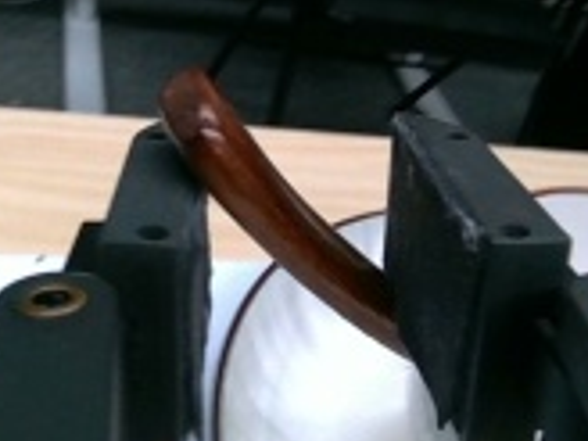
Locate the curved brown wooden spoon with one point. (270, 206)
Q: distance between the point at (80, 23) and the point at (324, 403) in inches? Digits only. 54.7
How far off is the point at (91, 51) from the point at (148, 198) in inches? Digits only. 55.0
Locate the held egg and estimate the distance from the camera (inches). Not in the image.
